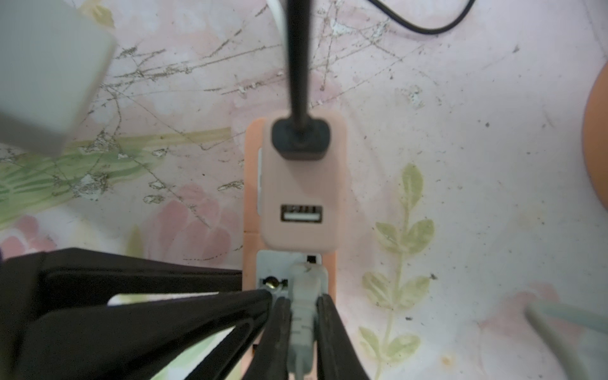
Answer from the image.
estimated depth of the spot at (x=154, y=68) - 14.7 centimetres.
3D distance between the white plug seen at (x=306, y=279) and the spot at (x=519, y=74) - 16.8 centimetres.
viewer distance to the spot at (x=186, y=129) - 14.5 centimetres.
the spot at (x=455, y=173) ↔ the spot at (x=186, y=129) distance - 17.7 centimetres.
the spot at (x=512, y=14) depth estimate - 12.8 centimetres.
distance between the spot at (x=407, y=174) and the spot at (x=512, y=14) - 10.9 centimetres.
